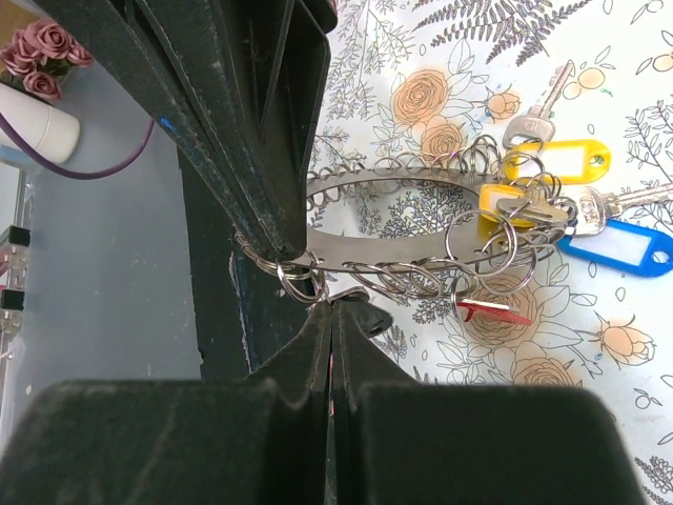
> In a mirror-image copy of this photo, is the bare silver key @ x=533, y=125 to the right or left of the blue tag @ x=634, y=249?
right
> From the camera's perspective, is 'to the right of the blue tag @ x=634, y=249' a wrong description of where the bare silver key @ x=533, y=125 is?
yes
